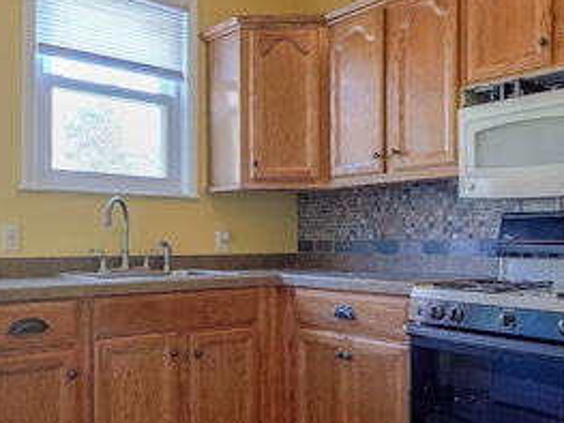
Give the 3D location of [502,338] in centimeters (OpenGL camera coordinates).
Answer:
(71, -41, -199)

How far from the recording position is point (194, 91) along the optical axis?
3.39 metres

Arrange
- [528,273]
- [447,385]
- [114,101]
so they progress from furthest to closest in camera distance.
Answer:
[114,101]
[528,273]
[447,385]

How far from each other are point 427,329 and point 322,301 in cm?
59

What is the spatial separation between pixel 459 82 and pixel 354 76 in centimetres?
58

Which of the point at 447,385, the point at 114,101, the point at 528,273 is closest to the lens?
the point at 447,385

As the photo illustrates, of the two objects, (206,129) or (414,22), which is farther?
(206,129)

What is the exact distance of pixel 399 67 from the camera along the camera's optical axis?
286 cm

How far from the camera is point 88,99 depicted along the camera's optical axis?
121 inches

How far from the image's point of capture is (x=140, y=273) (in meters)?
3.02

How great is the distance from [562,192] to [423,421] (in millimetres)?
954

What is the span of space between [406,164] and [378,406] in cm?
105

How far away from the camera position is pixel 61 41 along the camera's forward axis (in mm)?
2991

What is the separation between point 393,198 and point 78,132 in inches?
61.2

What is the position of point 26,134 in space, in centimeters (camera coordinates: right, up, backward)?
(-109, 32, -281)

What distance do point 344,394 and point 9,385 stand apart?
1.27 m

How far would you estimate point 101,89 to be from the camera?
3098 millimetres

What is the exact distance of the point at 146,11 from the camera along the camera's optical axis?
3.30 m

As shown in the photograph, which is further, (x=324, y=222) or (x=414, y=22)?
(x=324, y=222)

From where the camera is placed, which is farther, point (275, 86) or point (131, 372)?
point (275, 86)

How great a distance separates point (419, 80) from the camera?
277 centimetres

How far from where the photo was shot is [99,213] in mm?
3017

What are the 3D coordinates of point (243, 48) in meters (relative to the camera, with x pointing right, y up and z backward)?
(-0.18, 0.78, -3.23)
